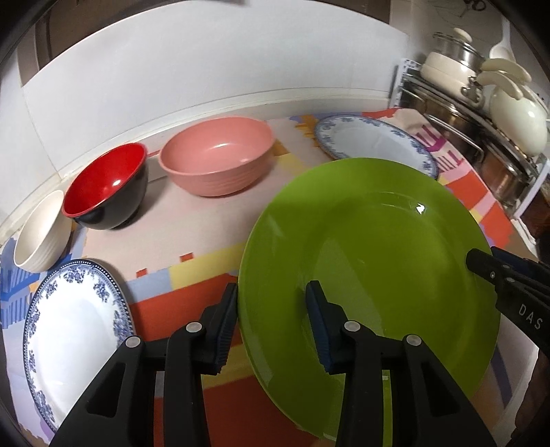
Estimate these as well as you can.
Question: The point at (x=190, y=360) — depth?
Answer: Somewhere near 5.8 cm.

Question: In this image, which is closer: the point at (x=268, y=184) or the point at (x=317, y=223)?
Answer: The point at (x=317, y=223) is in front.

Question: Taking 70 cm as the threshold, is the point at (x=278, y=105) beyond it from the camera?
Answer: nope

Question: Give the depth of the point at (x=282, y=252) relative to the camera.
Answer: 12.9 cm or so.

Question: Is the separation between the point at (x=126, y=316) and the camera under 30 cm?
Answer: yep

